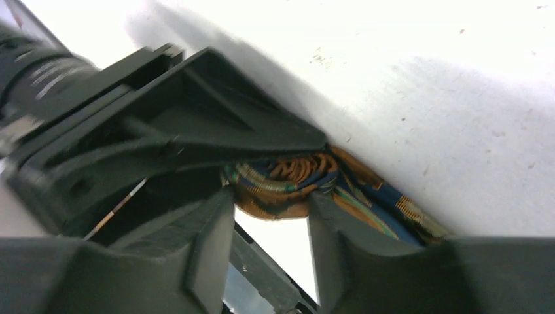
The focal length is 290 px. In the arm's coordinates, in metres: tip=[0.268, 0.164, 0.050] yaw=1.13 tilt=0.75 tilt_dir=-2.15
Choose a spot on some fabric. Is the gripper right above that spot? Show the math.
Fabric: pixel (274, 183)
Where the gripper would land: (313, 153)
Gap right in the picture ~ 0.002 m
Gap up in the picture ~ 0.007 m, ignoring height (the point only appears below the landing spot because of the viewpoint)
Picture right, in the arm's axes = (cos(yaw), sin(yaw)) = (cos(1.13), sin(1.13)) = (0.427, 0.904)
Picture up, in the arm's axes = (-sin(yaw), cos(yaw)) = (-0.904, 0.427)
Move = gap right * picture right + gap up * picture up = 0.002 * (0.427, 0.904) + 0.007 * (-0.904, 0.427) = (-0.005, 0.005) m
Target = tip + move = (0.268, 0.164) + (-0.005, 0.005) = (0.263, 0.169) m
Length of the move = sqrt((-0.005)**2 + 0.005**2) = 0.007 m
Lined up (within 0.02 m)? 0.007 < 0.02, so yes
